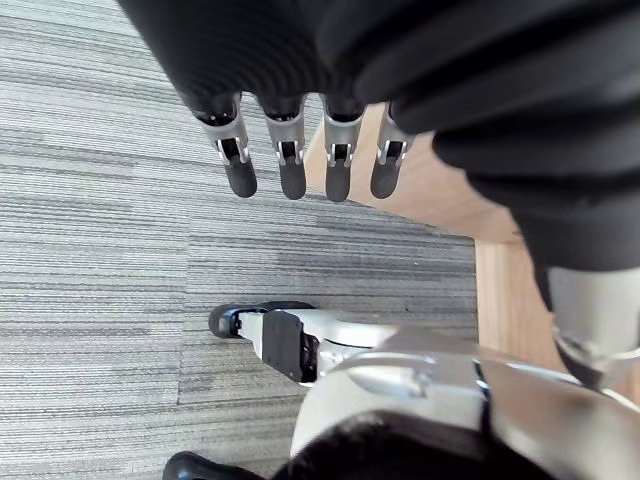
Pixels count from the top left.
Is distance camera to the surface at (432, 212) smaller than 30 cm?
no
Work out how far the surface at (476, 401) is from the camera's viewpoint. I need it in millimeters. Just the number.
96
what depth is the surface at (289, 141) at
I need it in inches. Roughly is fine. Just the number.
6
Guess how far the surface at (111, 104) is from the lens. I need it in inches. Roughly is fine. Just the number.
20
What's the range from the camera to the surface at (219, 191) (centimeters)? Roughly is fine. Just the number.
54
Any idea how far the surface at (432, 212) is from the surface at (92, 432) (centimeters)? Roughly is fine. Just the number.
64
